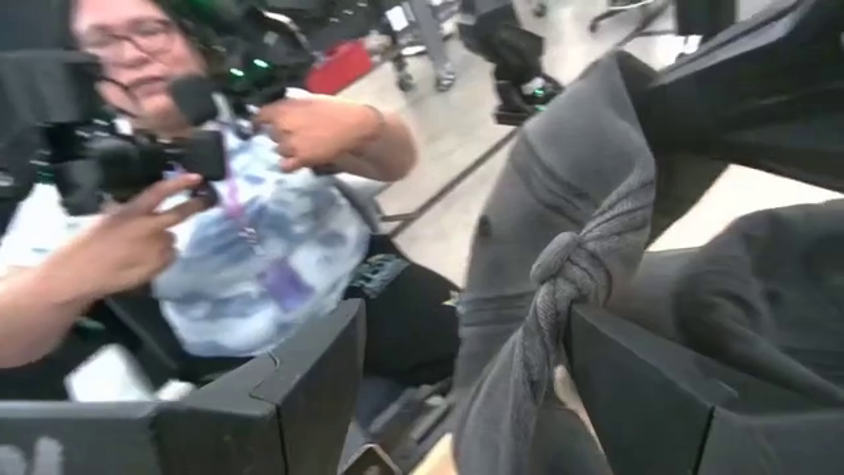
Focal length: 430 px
I'm trying to aim at the grey cloth @ [578, 177] — tell me the sideways and up/down shift. No need to be exact. -> right by 3 cm, up by 3 cm
How far ahead, along the approach direction, is the grey cloth @ [578, 177] from the gripper fingers? No need to be exact. -> approximately 3 cm
